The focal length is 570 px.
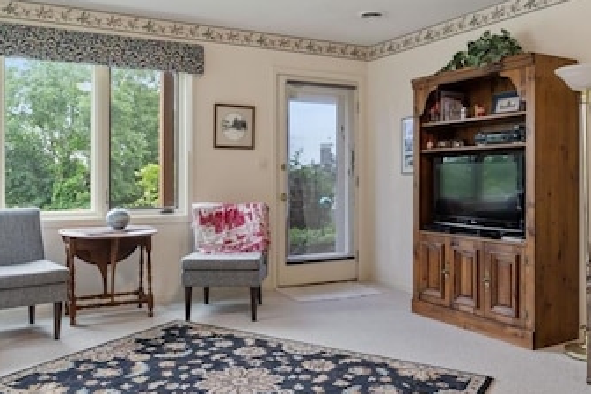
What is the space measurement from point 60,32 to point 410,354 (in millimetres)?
3425

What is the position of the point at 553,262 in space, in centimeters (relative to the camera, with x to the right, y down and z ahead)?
(165, 41, 379)

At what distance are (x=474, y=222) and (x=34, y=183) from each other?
336cm

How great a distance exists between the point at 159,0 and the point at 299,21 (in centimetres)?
125

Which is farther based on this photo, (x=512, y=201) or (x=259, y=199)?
(x=259, y=199)

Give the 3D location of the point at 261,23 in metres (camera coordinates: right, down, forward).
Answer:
(-0.31, -1.53, 4.93)

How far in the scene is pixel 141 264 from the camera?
14.6ft

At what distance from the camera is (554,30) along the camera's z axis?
3989mm

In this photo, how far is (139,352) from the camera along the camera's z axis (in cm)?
351

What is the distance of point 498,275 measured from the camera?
12.9 ft

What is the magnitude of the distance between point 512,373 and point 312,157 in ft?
9.64

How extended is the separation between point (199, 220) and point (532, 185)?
8.31ft

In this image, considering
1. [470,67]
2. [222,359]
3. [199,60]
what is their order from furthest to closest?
[199,60] > [470,67] > [222,359]

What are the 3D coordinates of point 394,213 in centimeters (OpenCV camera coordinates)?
(95, 15, 558)

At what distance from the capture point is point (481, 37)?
431 centimetres

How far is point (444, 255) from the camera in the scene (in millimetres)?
4370

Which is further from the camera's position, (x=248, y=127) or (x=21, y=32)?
(x=248, y=127)

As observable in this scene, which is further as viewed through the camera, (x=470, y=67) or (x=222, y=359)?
(x=470, y=67)

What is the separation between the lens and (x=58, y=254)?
4480 millimetres

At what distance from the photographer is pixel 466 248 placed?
13.7 feet

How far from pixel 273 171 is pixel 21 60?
2346 mm

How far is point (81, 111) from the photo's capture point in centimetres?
461

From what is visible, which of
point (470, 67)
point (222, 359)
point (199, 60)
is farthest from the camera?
point (199, 60)
